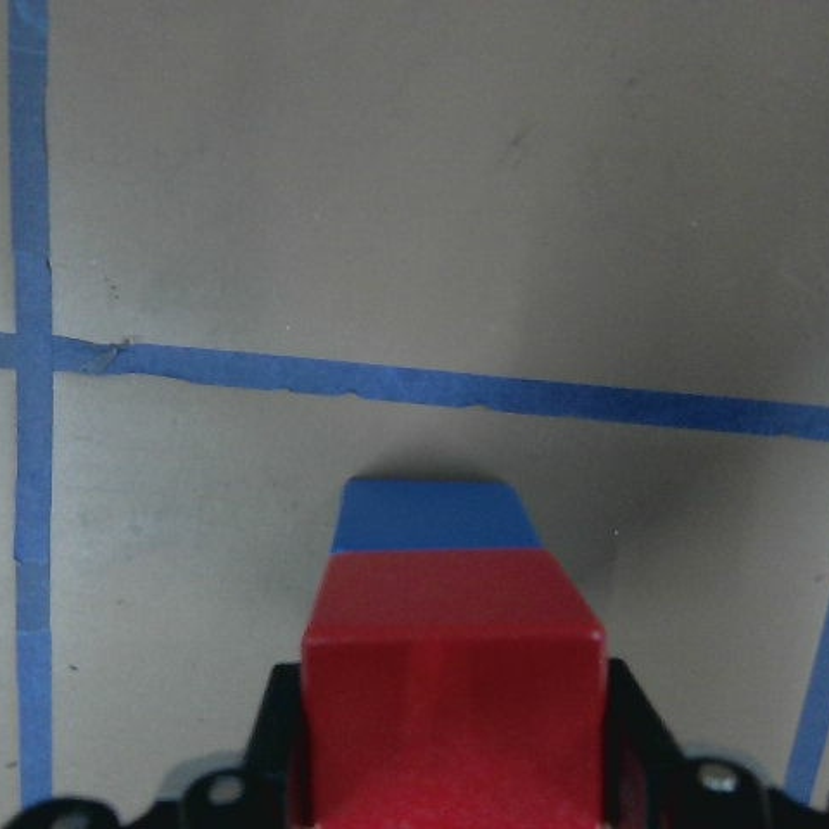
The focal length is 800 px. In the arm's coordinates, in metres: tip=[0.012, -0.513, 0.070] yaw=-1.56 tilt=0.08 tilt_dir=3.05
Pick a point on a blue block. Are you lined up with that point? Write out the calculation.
Blue block: pixel (434, 515)
Spot straight below the gripper: (447, 709)
Error right in the image ~ -0.001 m
Error up in the image ~ 0.026 m
Image right, in the arm's axes = (cos(yaw), sin(yaw)) = (cos(-1.56), sin(-1.56)) = (0.011, -1.000)
Image up, in the arm's axes = (-sin(yaw), cos(yaw)) = (1.000, 0.011)
Move = error right * image right + error up * image up = -0.001 * (0.011, -1.000) + 0.026 * (1.000, 0.011) = (0.026, 0.001) m
New position = tip + move = (0.012, -0.513) + (0.026, 0.001) = (0.038, -0.512) m
Distance to move = sqrt(0.026**2 + 0.001**2) = 0.026 m
Lined up (within 0.02 m)? 0.026 >= 0.02, so no
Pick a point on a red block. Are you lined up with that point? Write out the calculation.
Red block: pixel (453, 664)
Spot straight below the gripper: (447, 709)
Error right in the image ~ -0.001 m
Error up in the image ~ 0.021 m
Image right, in the arm's axes = (cos(yaw), sin(yaw)) = (cos(-1.56), sin(-1.56)) = (0.011, -1.000)
Image up, in the arm's axes = (-sin(yaw), cos(yaw)) = (1.000, 0.011)
Move = error right * image right + error up * image up = -0.001 * (0.011, -1.000) + 0.021 * (1.000, 0.011) = (0.021, 0.001) m
New position = tip + move = (0.012, -0.513) + (0.021, 0.001) = (0.033, -0.512) m
Distance to move = sqrt(0.021**2 + 0.001**2) = 0.021 m
Lined up (within 0.02 m)? 0.021 >= 0.02, so no
